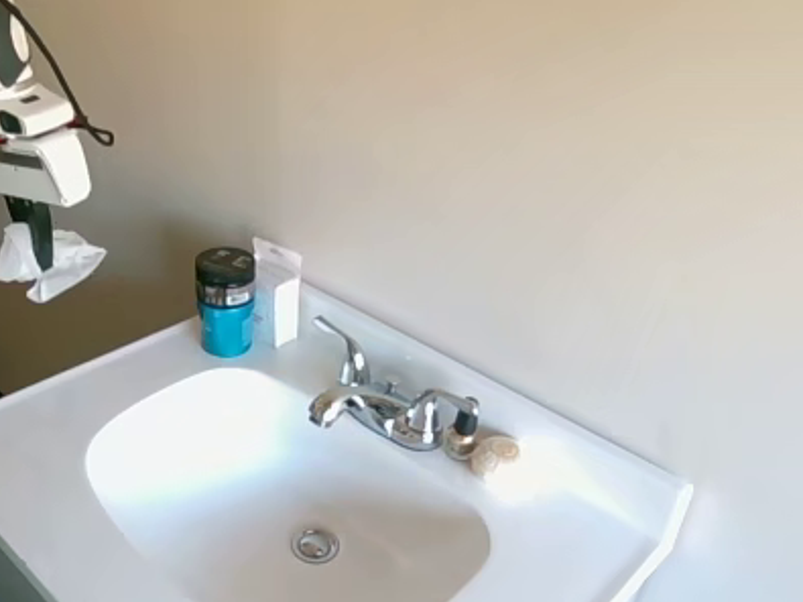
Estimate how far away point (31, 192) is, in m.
0.874
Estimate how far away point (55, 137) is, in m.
0.829
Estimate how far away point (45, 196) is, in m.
0.862
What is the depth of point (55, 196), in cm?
85.1
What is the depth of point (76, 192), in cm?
84.9
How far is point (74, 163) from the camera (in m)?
0.841
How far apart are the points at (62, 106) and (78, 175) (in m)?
0.072
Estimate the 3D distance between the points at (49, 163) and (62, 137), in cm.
3.4
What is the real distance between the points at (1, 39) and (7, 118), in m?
0.106
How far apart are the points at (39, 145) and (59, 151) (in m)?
0.021
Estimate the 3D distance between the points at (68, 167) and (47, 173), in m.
0.024
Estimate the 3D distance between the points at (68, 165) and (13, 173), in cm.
8.4
